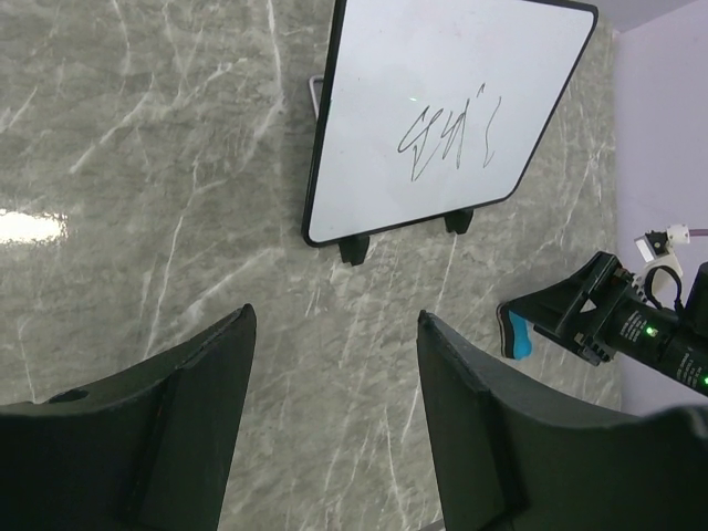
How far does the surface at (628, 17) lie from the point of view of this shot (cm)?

73.3

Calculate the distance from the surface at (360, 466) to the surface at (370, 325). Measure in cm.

14.1

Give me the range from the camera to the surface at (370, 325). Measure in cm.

43.9

